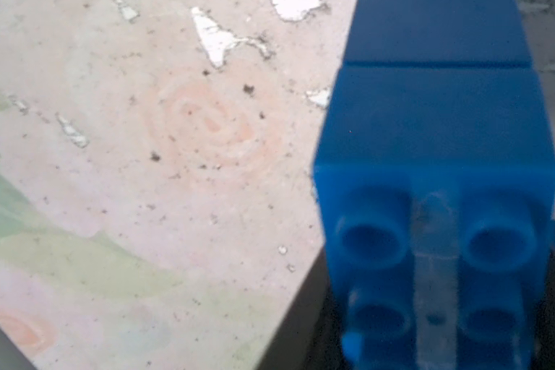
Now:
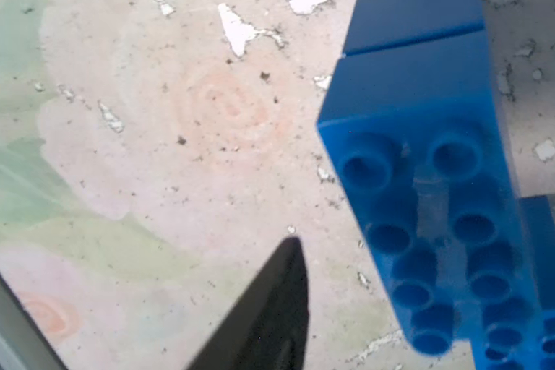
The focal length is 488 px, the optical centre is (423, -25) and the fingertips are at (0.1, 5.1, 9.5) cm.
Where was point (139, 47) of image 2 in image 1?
[99, 55]
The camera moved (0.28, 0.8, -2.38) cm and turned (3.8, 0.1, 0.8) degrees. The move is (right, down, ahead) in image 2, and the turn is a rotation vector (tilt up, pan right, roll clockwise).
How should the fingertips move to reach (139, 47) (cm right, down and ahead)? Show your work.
Same point in image 1: (99, 55)
Lens distortion: small
Corrected for the turn = (99, 55) rotated by (-3.8, -0.1, -0.8) degrees = (95, 93)
Parallax in y = 93 - 47 = 46 px
Pixels from centre = 93 - (-25) = 118 px
Depth = (focal length * move down - pixels from centre * move ahead) / parallax = (488 * 0.8 - 118 * (-2.38)) / 46 = (390.4 - (-280.84)) / 46 = 671.24 / 46 = 14.6 cm
Right of the camera ~ -8.5 cm
Down from the camera ~ 2.0 cm
Offset = (right, down, depth) - fingertips = (-8.5, 2.0, 14.6) - (0.1, 5.1, 9.5) = (-8.6, -3.1, 5.1) cm
Between the fingers? no
